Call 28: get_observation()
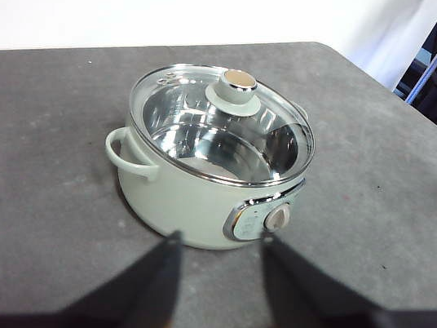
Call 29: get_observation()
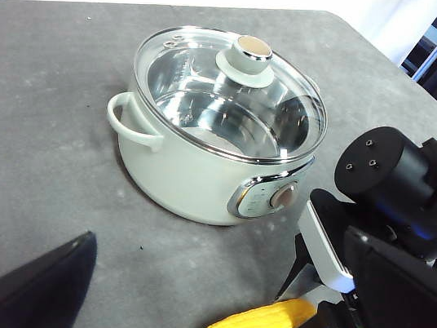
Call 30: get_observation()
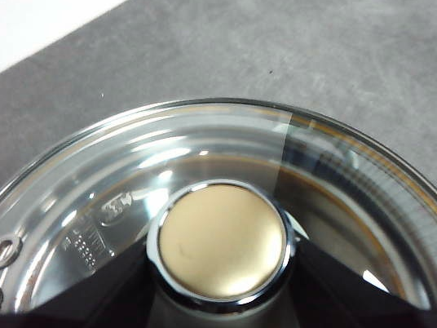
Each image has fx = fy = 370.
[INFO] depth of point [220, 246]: 10 cm.
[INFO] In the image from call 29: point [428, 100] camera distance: 90 cm.
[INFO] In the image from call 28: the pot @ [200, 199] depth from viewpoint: 40 cm.
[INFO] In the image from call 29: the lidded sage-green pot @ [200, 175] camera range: 38 cm.
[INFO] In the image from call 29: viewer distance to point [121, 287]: 38 cm.
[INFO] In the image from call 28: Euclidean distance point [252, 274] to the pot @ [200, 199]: 14 cm.
